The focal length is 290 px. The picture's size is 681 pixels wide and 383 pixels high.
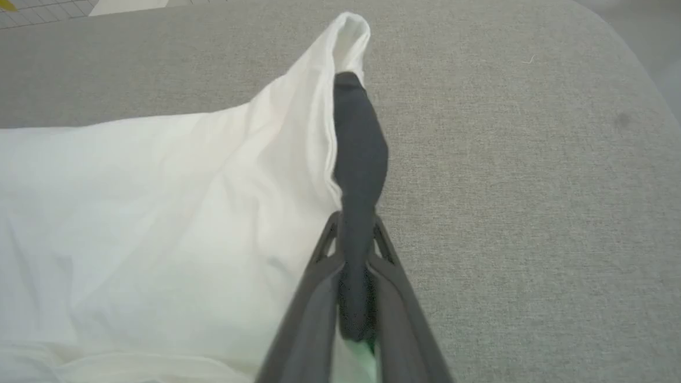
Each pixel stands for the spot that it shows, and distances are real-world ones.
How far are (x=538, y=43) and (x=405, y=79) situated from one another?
131 millimetres

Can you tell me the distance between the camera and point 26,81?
25.4cm

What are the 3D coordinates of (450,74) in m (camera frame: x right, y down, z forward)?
(0.089, -0.094, 0.230)

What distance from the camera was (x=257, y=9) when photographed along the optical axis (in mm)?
278

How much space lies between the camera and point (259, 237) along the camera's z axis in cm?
16.0

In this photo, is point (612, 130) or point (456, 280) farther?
point (612, 130)

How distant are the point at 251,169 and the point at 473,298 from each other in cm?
14.9

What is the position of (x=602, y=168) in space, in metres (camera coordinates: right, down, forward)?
(0.180, -0.016, 0.192)

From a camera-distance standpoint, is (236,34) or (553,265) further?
(236,34)

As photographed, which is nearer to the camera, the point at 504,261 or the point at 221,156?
the point at 504,261

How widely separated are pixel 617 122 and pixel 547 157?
7.4 centimetres

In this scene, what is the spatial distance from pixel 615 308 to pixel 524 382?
0.229ft

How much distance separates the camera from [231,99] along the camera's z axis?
8.91 inches

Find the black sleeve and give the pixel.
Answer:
(357, 148)

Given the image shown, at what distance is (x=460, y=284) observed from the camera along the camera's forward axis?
0.530ft

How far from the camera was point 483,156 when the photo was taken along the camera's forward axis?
19.6cm

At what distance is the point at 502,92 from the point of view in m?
0.221

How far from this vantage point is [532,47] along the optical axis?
0.245 meters
